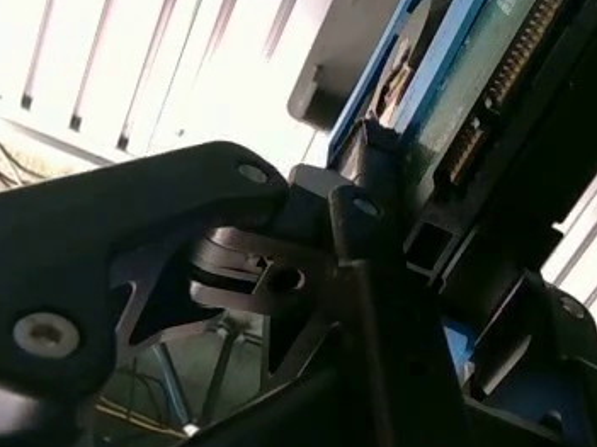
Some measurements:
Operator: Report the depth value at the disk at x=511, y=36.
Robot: about 11.8 cm
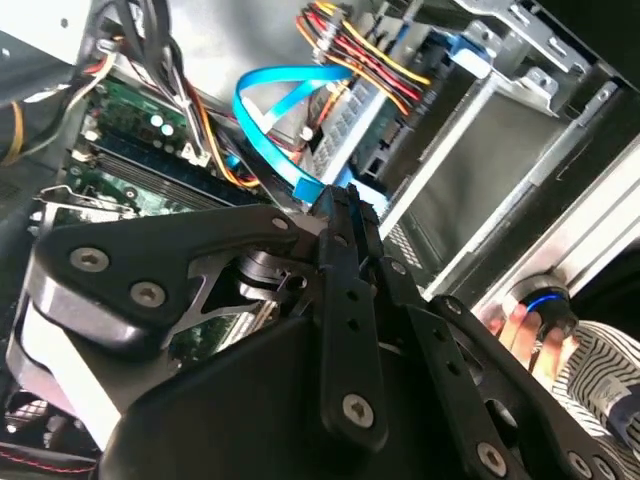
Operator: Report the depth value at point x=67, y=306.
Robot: about 6.6 cm
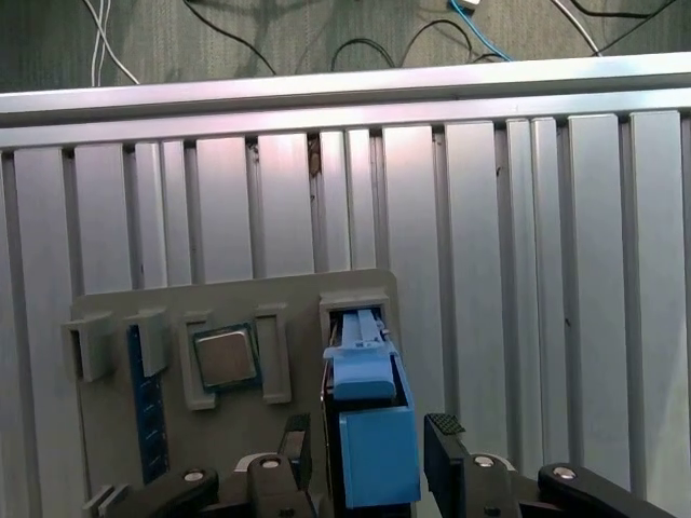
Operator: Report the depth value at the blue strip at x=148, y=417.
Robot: about 25.3 cm
